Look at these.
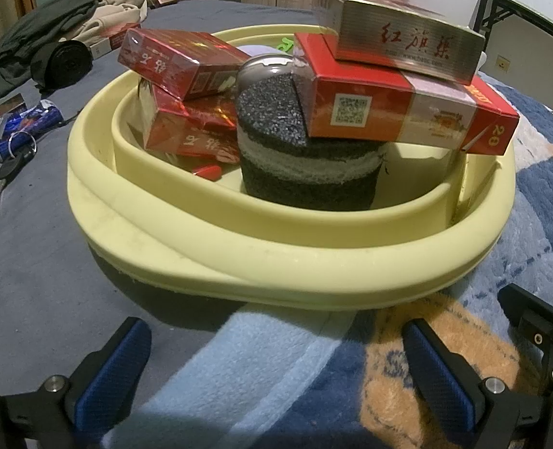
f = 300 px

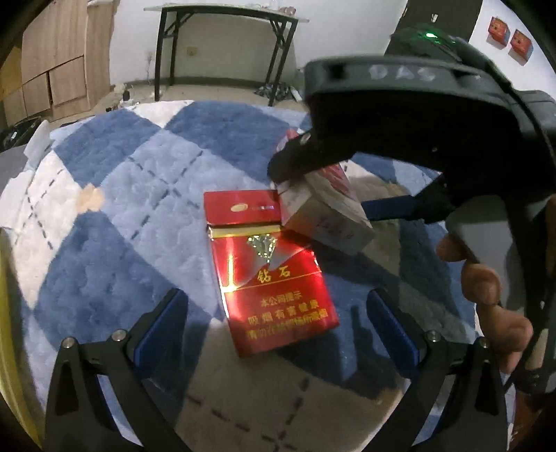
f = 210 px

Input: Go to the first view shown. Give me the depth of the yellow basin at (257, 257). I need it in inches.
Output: 3.0
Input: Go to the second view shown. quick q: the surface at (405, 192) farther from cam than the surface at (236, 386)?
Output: Yes
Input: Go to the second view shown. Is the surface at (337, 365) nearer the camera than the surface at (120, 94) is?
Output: Yes
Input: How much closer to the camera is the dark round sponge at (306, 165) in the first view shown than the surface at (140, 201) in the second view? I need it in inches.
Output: 1.1
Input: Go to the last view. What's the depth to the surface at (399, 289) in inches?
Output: 5.7
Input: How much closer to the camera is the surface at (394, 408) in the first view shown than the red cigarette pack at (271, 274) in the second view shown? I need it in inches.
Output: 1.1
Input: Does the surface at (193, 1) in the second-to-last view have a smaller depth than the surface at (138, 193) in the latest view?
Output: No
